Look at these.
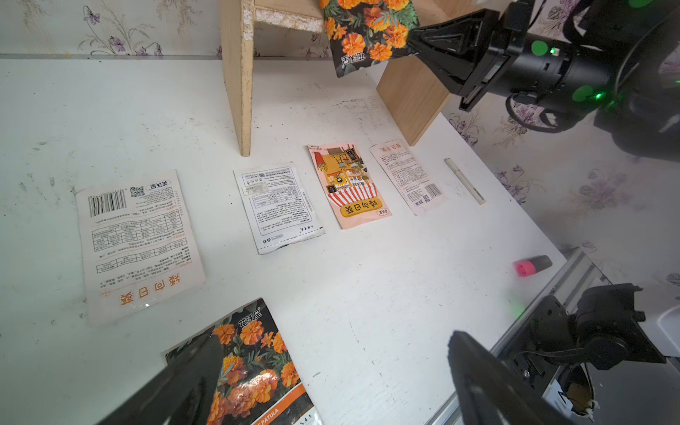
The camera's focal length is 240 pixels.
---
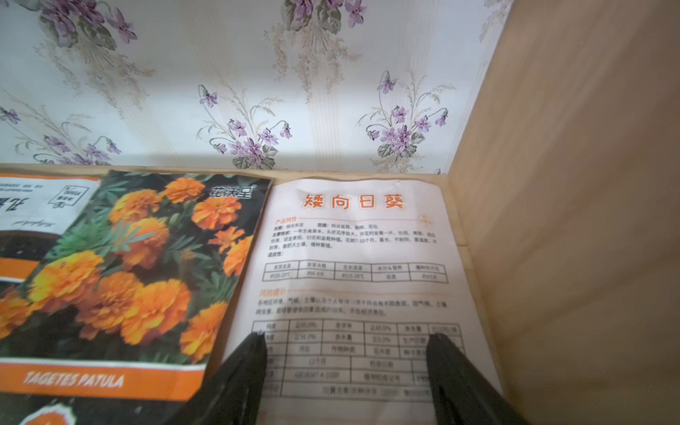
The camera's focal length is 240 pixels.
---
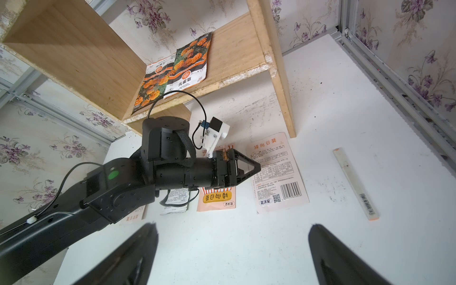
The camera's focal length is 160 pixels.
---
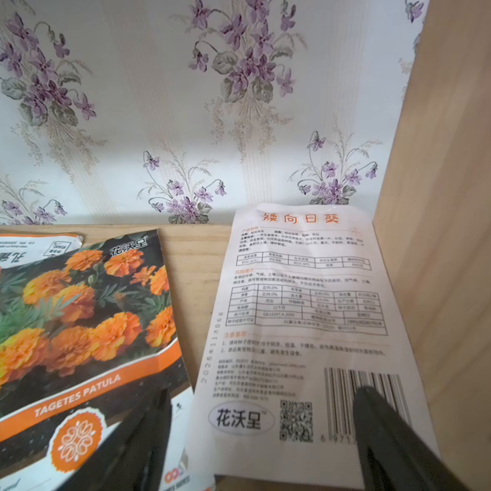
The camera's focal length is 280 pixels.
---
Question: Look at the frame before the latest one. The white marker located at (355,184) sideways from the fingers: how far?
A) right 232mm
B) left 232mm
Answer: A

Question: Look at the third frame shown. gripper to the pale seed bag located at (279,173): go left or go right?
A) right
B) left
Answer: A

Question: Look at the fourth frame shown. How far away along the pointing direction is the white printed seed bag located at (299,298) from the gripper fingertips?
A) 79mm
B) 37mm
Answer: A

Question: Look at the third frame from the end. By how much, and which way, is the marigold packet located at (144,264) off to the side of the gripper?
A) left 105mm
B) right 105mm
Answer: A

